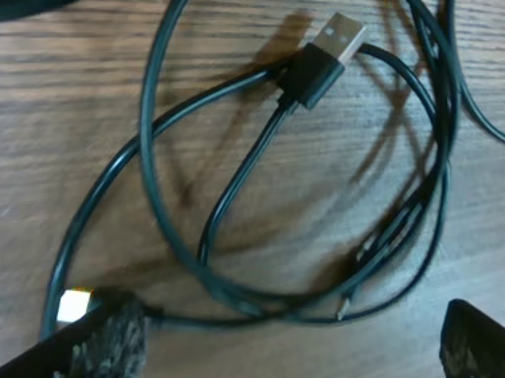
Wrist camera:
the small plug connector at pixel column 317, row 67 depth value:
5 inches
